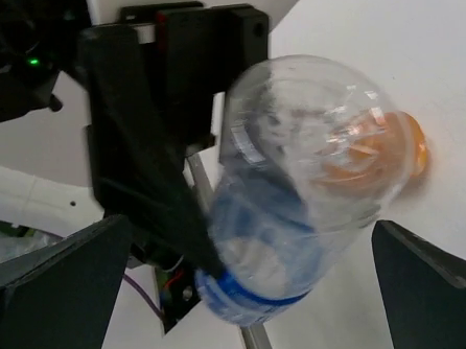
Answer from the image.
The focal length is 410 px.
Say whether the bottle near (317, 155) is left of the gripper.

Nope.

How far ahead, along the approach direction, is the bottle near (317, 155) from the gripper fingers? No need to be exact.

Close to 0.02 meters.

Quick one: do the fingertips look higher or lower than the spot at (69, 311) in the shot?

In the shot, the fingertips appear higher than the spot at (69, 311).

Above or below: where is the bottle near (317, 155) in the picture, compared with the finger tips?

In the picture, the bottle near (317, 155) is above the finger tips.

